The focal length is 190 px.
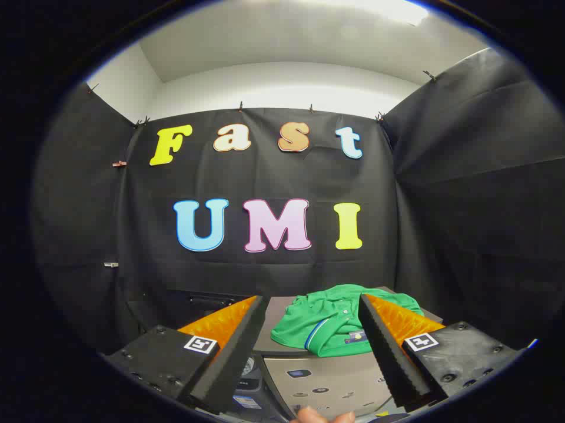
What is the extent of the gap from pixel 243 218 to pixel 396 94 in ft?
6.227

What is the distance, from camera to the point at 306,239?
1.054 m

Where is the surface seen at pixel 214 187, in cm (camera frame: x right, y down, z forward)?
(-41.1, -16.4, 110.4)

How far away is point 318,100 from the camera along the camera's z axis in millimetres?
1333

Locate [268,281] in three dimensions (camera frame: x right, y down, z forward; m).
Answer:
(-0.086, 0.433, 0.991)

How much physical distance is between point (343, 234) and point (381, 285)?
460 millimetres

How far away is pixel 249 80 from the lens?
1.372 m

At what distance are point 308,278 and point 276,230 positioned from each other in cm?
35.7

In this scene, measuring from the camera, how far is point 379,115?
1305 millimetres

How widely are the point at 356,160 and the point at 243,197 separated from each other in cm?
78.5

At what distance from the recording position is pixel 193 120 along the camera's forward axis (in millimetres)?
1238

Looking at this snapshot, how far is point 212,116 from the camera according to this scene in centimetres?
124.8

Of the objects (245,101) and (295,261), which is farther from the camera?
(245,101)

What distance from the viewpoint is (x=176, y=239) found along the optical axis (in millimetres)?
1024

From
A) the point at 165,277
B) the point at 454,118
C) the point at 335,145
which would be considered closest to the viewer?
the point at 454,118

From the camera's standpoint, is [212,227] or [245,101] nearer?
[212,227]

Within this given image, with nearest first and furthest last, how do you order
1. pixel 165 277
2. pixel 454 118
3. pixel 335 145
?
1. pixel 454 118
2. pixel 165 277
3. pixel 335 145

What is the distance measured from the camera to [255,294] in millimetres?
970

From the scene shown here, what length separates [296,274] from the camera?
1007mm

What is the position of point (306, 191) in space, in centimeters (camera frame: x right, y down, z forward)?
(14.2, -13.4, 112.5)

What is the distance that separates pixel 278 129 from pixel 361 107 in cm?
80.0

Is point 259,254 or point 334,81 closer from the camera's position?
point 259,254

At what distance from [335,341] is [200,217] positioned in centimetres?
100.2
